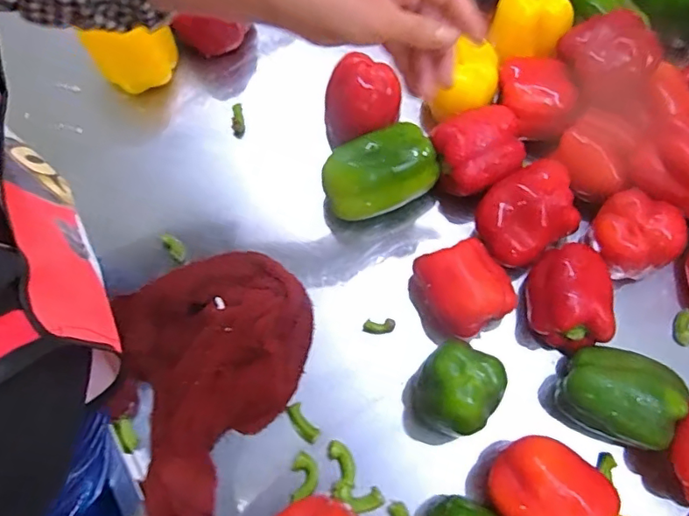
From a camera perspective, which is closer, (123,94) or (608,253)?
(608,253)

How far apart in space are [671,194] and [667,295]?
0.456 ft

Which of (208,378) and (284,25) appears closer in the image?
(284,25)

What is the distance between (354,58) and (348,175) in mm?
121

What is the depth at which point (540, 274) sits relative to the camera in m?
0.482

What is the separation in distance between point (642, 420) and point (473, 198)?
9.94 inches

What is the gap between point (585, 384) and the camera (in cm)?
43.4

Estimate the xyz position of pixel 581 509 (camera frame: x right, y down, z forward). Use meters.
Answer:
(0.177, 0.188, 0.385)

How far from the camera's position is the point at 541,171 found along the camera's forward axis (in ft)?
1.600

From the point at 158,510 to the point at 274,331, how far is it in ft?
0.551

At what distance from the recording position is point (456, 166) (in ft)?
1.665

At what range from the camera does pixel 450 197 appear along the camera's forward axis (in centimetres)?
55.0

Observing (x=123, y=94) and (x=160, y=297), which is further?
(x=123, y=94)

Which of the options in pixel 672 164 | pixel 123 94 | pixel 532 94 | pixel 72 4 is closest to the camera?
pixel 72 4

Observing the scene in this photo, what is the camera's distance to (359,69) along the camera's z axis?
0.523m

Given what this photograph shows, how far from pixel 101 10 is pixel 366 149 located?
241mm

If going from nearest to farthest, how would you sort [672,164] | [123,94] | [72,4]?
[72,4] < [672,164] < [123,94]

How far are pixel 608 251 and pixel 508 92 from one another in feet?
0.623

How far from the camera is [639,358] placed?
447 millimetres

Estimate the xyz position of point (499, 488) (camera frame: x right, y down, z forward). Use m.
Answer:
(0.124, 0.184, 0.417)

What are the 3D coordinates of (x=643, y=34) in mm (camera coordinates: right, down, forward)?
(294, -221, 503)

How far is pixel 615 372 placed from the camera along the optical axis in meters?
0.432

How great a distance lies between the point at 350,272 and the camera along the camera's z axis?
0.534m
